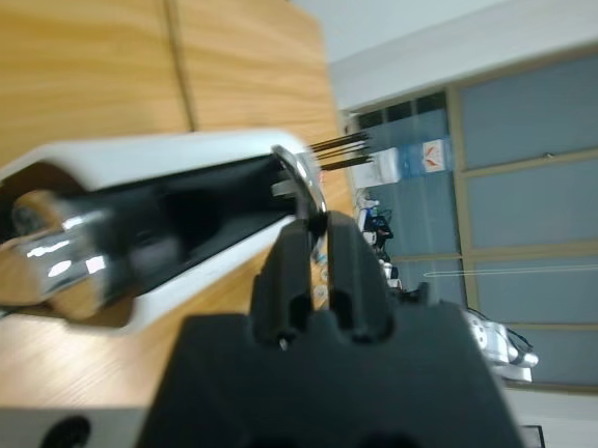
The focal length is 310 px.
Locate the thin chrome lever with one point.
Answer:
(300, 169)

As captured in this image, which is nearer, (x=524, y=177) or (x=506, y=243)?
(x=524, y=177)

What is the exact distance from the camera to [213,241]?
0.178 metres

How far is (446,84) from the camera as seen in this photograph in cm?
194.1

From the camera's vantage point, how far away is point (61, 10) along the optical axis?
320 millimetres

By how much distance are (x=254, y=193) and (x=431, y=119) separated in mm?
2134

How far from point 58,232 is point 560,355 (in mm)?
2859

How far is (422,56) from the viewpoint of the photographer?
68.67 inches

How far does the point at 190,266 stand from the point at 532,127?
88.82 inches

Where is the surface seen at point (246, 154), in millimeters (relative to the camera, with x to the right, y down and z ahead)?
(-36, -48, 220)

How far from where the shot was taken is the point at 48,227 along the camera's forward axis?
0.458 feet

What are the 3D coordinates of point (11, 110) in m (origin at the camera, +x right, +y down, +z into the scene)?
(-0.250, -0.099, 0.278)

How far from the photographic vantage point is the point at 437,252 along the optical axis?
222.1cm

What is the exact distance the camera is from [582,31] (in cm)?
138.5

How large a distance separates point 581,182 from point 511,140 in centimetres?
46.5

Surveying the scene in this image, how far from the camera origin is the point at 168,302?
156mm

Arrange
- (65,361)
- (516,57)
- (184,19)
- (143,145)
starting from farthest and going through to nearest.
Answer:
1. (516,57)
2. (184,19)
3. (65,361)
4. (143,145)

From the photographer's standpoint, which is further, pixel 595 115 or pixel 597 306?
pixel 597 306
